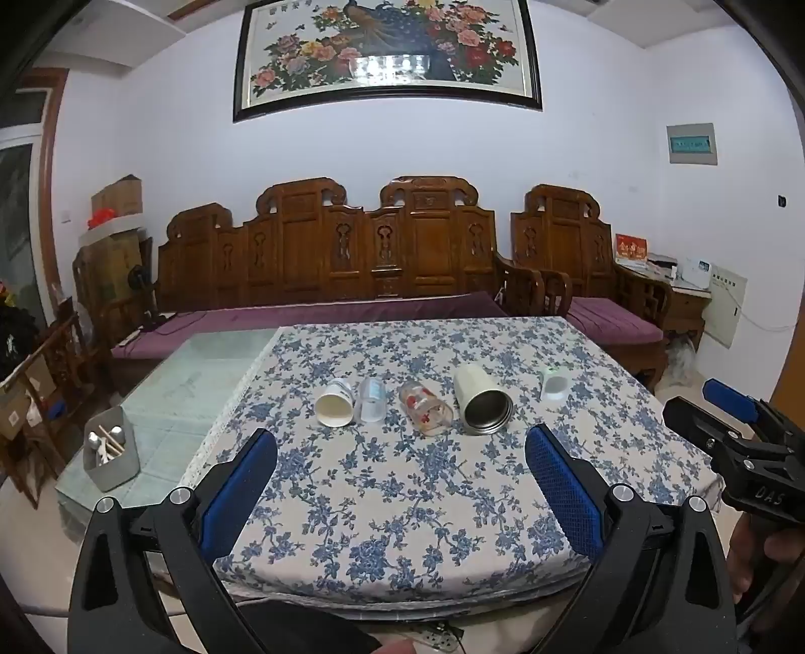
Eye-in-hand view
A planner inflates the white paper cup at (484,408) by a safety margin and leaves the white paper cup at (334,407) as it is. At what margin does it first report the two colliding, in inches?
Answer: 7.1 inches
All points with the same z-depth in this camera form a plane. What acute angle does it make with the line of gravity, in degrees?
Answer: 23°
